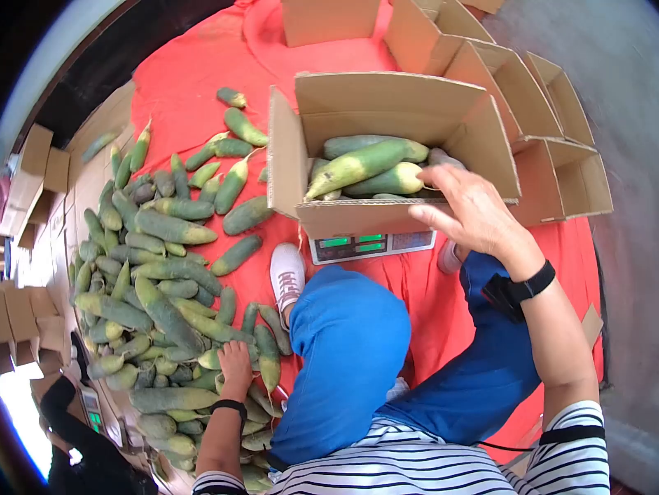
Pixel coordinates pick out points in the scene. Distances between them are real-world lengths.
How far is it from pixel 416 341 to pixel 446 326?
0.093 metres

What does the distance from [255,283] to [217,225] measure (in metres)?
0.206

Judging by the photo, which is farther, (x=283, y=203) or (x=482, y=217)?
(x=283, y=203)

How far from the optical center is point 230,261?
643 mm

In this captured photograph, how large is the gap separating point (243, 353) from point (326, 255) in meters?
0.317

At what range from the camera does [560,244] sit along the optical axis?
62.7cm

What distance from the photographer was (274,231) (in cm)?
68.1

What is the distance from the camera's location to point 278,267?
25.01 inches

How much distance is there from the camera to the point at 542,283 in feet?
0.646

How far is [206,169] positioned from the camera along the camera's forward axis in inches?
26.72

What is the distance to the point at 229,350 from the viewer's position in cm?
53.3

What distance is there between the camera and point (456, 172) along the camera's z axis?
0.256m

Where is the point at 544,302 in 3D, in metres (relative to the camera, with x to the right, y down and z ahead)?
(0.228, 0.058, 0.194)

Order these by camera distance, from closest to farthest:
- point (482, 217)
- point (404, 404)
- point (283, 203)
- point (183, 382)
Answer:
point (482, 217)
point (283, 203)
point (404, 404)
point (183, 382)

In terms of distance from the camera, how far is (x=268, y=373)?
0.586 m

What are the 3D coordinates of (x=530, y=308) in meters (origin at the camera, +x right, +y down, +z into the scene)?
(0.219, 0.066, 0.208)

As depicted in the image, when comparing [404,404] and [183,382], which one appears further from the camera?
[183,382]

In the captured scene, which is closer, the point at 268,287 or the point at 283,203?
the point at 283,203

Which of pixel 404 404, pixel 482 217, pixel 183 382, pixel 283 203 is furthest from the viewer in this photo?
pixel 183 382

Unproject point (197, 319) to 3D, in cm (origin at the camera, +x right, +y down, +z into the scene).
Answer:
(-33.9, 17.4, 56.2)

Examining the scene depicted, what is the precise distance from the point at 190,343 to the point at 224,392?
16.3cm

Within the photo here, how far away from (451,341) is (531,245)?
474mm

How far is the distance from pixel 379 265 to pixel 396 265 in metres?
0.046
